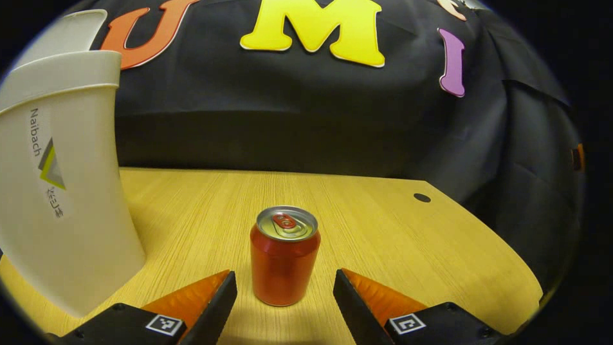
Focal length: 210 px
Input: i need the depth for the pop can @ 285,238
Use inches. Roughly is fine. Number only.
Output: 6
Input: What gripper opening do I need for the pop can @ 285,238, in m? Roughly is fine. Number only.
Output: 0.06
